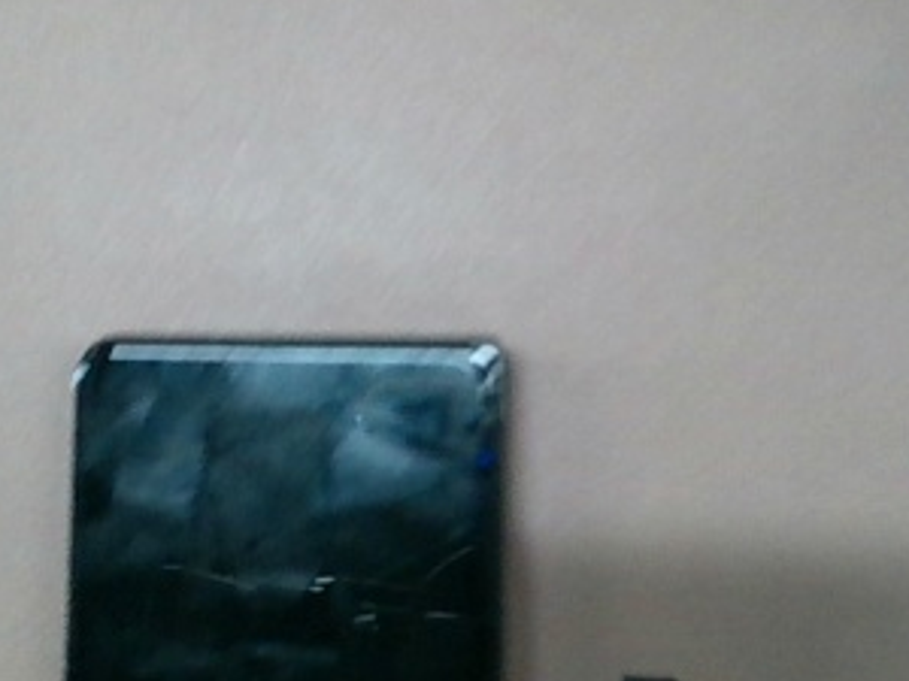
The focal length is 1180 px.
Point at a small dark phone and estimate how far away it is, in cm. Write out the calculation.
Pixel: (283, 640)
Opposite edges: (69, 669), (499, 675)
Apparent size = √((499 − 69)² + (675 − 669)²) = 430 px
Physical size ≈ 7.3 cm
Distance from the camera = focal length × physical size / apparent size = 1180 × 7.3 / 430 = 20.0 cm
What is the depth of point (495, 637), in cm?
18.9
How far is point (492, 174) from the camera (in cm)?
20.2
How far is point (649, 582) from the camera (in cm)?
19.2
